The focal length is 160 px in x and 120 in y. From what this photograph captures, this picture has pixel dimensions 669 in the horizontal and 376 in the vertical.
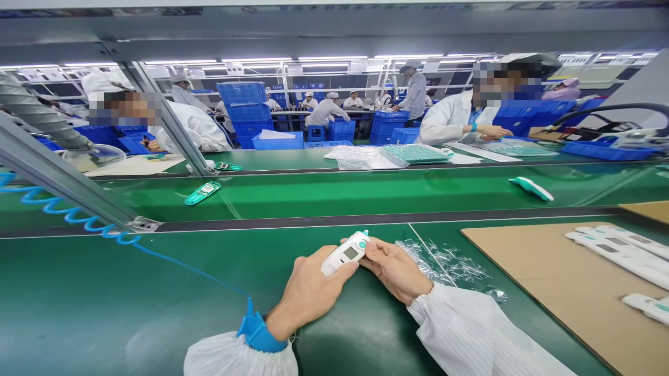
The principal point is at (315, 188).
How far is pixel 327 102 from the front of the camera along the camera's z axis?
2.667 meters

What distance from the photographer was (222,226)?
41.0cm

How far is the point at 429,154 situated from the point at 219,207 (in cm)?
106.1

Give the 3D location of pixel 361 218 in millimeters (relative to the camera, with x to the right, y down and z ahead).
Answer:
(116, 102, 410)

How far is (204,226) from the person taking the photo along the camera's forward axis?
0.410m

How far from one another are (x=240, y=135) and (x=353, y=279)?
9.649 ft

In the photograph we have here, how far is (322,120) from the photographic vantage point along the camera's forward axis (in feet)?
9.589

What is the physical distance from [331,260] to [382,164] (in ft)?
1.982

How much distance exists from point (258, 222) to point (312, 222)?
0.140 m

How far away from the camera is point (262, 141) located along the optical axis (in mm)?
1649

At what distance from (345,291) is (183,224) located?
0.435m

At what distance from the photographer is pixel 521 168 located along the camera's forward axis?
1061 millimetres

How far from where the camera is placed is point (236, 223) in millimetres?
418

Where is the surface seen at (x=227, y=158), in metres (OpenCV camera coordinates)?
(-0.530, -0.234, 0.973)

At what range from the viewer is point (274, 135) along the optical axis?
192.5 centimetres

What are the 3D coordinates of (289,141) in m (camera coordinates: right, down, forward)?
(-0.253, -0.587, 1.575)

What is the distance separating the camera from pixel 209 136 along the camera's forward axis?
0.862m
